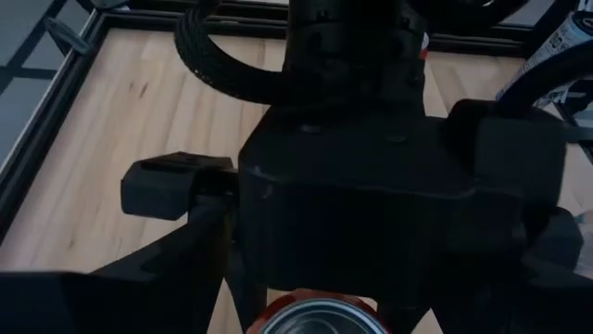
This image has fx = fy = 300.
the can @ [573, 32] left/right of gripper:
Right.
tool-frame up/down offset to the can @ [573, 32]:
Up by 8.5 centimetres.
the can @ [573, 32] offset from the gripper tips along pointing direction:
26.2 centimetres.
